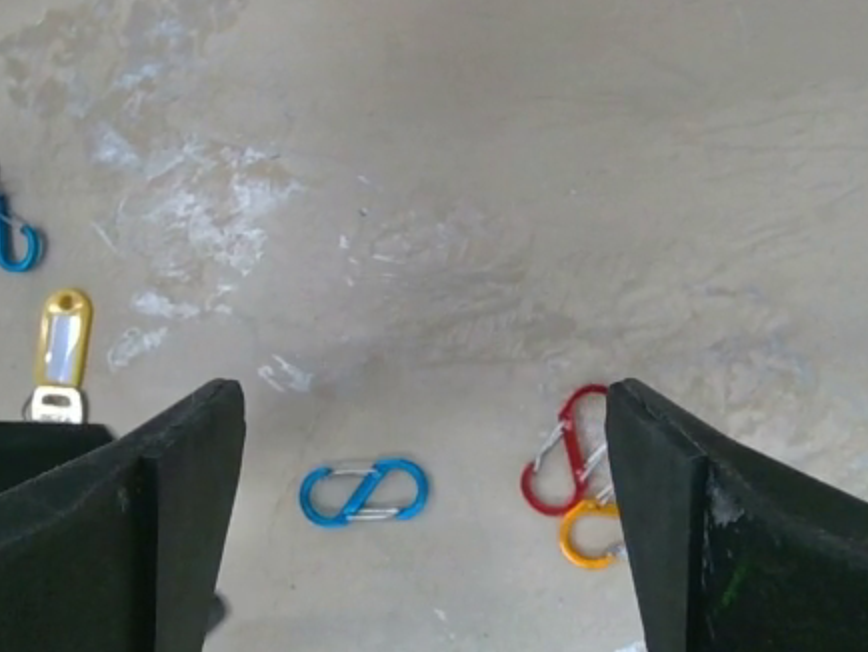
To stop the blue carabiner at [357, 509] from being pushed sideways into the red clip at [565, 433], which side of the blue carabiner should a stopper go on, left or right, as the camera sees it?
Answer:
right
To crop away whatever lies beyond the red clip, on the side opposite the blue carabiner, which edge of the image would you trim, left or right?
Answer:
right
